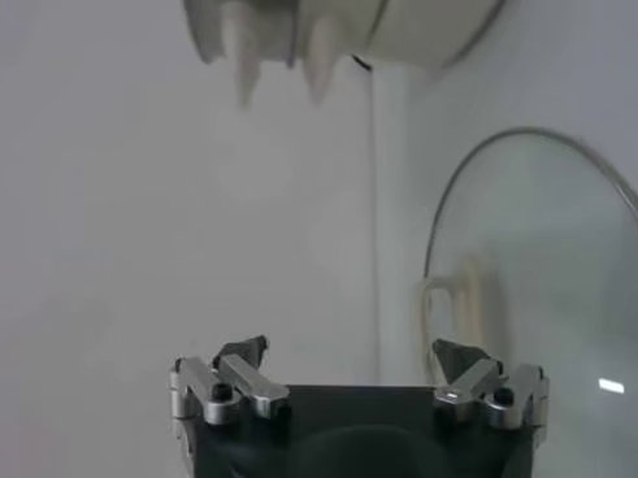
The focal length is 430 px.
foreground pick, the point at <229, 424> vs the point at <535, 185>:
point at <229, 424>
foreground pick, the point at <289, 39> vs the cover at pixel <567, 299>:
cover at pixel <567, 299>
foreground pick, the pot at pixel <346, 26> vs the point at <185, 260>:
pot at pixel <346, 26>
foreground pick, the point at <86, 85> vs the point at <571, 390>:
point at <571, 390>
